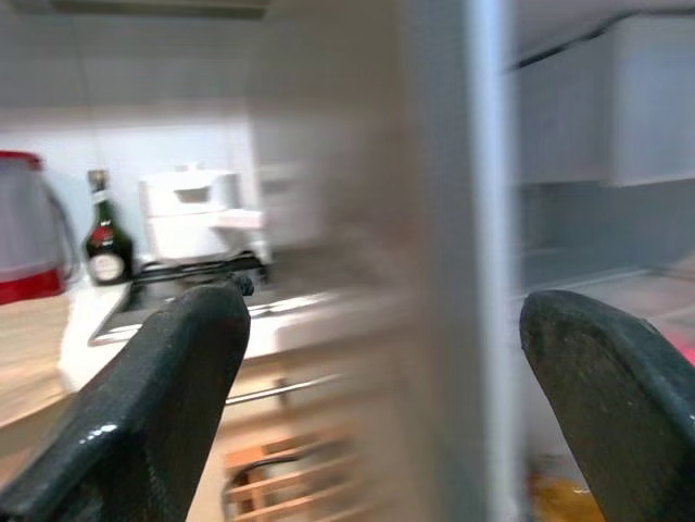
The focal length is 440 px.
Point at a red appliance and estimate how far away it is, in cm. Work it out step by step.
Position in the image: (33, 263)
Edge pixels: (32, 153), (32, 297)
Apparent size = 297 - 153 = 144 px
Real size ≈ 26.7 cm
Depth = focal length × real size / apparent size = 440 × 26.7 / 144 = 81.6 cm
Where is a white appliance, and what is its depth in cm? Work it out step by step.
Position in the image: (197, 222)
Edge pixels: (146, 224), (239, 205)
Apparent size = √((239 - 146)² + (224 - 205)²) = 95 px
Real size ≈ 18.4 cm
Depth = focal length × real size / apparent size = 440 × 18.4 / 95 = 85.2 cm
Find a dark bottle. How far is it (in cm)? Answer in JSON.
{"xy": [106, 244], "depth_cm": 90.2}
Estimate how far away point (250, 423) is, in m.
0.614
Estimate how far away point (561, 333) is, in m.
0.085
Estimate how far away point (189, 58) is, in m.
0.994
